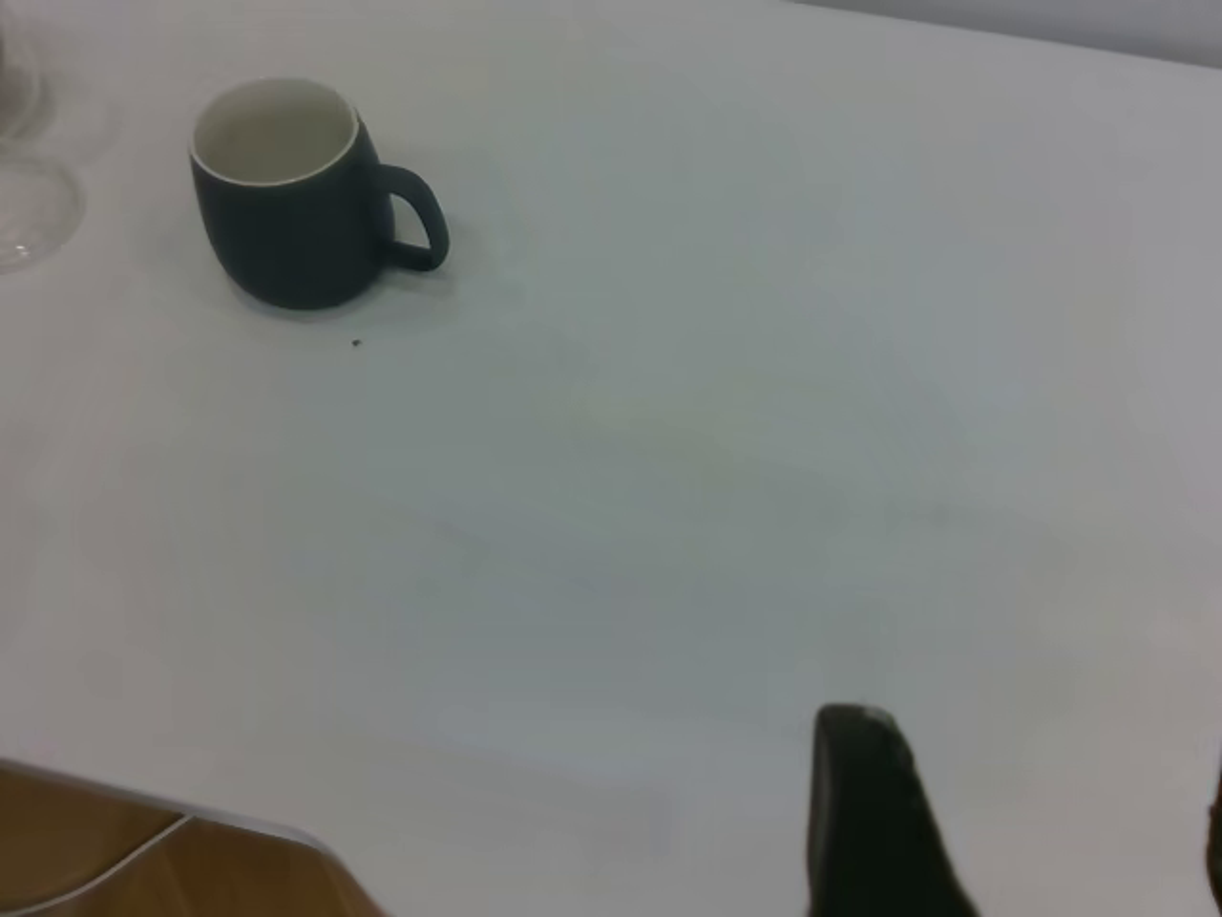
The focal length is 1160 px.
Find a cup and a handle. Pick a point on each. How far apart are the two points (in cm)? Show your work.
Cup: at (294, 190), depth: about 52.9 cm
Handle: at (392, 180), depth: about 56.6 cm
Difference in the image plane: about 4.0 cm
Depth difference = 56.6 - 52.9 = 3.7 cm
Distance = sqrt(difference in the image plane^2 + depth difference^2) = sqrt(4.0^2 + 3.7^2) = 5.4 cm
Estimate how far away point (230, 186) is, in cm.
53.2
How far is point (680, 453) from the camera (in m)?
0.55
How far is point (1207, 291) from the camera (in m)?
0.59
